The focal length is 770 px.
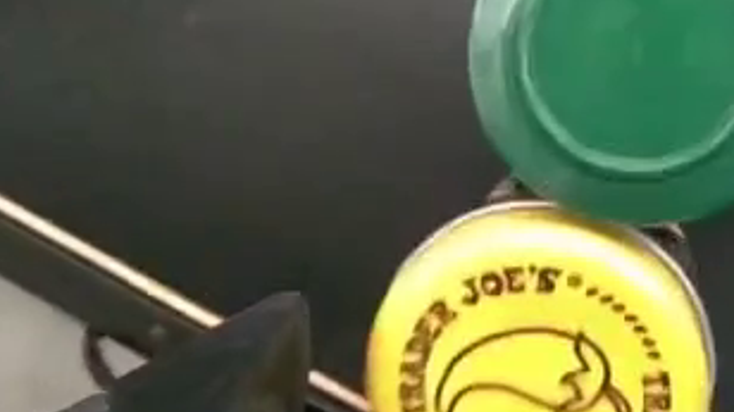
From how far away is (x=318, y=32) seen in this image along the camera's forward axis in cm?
21.8

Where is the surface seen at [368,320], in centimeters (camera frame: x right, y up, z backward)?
(0.1, -3.4, -23.0)

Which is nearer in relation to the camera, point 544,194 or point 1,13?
point 544,194

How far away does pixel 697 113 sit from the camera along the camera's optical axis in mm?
86

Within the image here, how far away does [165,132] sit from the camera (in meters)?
0.242

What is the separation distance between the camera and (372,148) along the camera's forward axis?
21.9cm

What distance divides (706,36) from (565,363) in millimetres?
43

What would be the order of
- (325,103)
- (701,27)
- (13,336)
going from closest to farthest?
1. (701,27)
2. (325,103)
3. (13,336)

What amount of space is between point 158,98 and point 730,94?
0.617ft

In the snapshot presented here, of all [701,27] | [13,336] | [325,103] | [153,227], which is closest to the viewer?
[701,27]

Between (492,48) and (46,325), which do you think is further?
(46,325)

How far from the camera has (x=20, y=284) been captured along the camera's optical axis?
0.896 feet

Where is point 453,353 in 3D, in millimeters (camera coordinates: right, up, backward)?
(11, -19, -98)

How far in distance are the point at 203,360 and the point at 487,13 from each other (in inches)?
2.04

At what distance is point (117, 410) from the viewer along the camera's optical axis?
2.98 inches

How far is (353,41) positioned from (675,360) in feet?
0.479

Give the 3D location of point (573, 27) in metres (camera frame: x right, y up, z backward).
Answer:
(0.024, 0.021, -0.089)

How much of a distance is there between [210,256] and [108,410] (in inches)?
6.71

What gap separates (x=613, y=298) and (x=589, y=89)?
26mm

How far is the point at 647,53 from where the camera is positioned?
3.40 inches

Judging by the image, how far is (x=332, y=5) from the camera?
215 millimetres

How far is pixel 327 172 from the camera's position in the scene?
22.5 centimetres

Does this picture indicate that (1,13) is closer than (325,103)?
No
